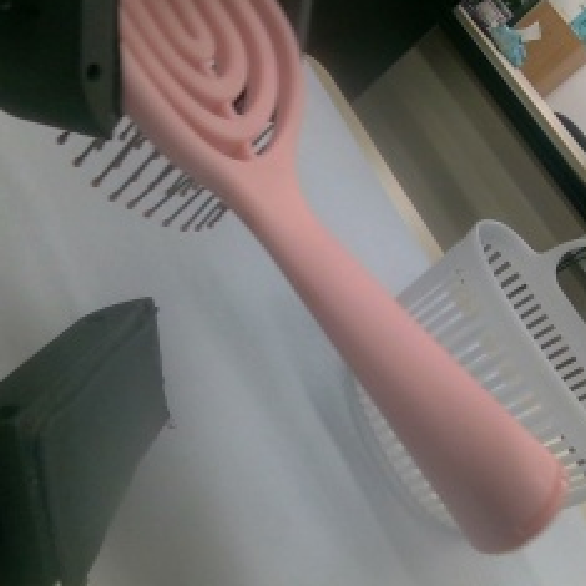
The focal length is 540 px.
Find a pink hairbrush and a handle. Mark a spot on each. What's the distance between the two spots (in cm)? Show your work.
Pink hairbrush: at (210, 56), depth ≈ 12.1 cm
Handle: at (489, 467), depth ≈ 12.0 cm
Offset in the image plane ≈ 11.1 cm
Depth offset = 12.1 − 12.0 = 0.1 cm
Straight-line distance = √(offset in the image plane² + depth offset²) = √(11.1² + 0.1²) = 11.1 cm
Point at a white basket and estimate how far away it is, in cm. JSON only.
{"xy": [487, 300], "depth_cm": 22.4}
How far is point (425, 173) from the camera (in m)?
1.609
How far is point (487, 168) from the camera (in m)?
1.504
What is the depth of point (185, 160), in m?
0.115
